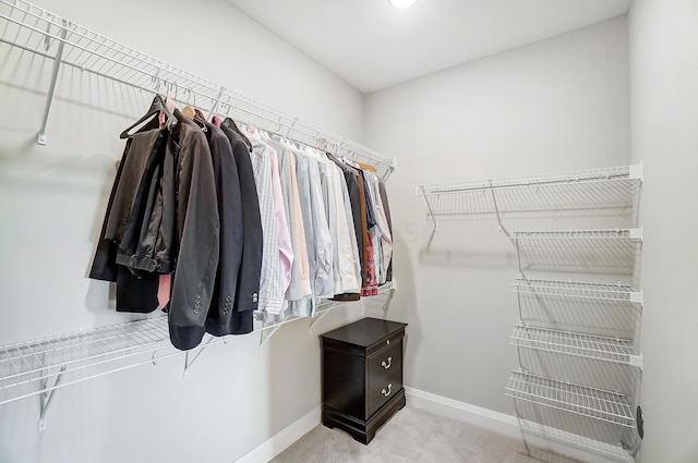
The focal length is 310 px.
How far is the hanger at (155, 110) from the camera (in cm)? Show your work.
Endpoints: (167, 96), (127, 139)
Actual size ≈ 21.7 cm
Apparent size = √((167 - 127)² + (139 - 96)²) = 59 px
Distance = focal length × actual size / apparent size = 310 × 21.7 / 59 = 114.0 cm
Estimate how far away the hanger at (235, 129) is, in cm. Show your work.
Endpoints: (224, 119), (252, 146)
Actual size ≈ 17.0 cm
Apparent size = √((252 - 224)² + (146 - 119)²) = 39 px
Distance = focal length × actual size / apparent size = 310 × 17.0 / 39 = 135.1 cm
